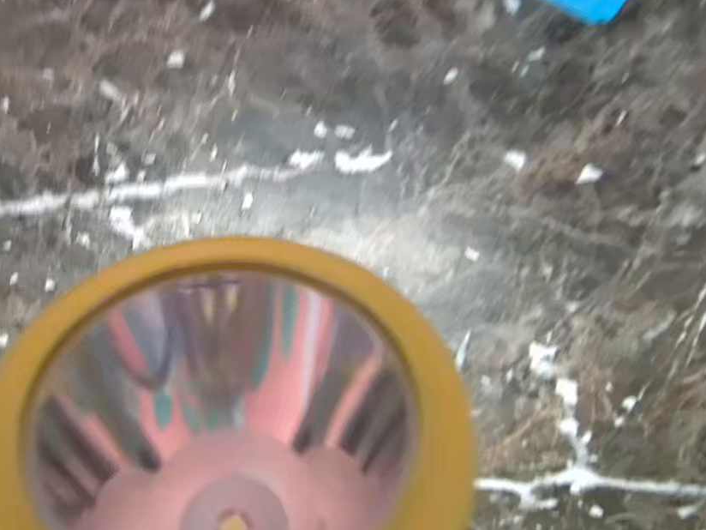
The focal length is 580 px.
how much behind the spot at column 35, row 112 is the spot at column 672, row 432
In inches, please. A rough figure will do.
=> 4
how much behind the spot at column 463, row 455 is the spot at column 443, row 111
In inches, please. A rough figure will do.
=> 6
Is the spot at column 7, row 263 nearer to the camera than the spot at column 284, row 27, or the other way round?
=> spot at column 284, row 27
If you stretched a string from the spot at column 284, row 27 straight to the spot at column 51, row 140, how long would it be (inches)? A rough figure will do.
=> 4
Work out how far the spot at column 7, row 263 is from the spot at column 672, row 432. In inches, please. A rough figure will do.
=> 12
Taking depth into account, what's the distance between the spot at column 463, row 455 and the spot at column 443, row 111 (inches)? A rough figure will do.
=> 7
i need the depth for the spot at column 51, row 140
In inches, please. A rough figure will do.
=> 8
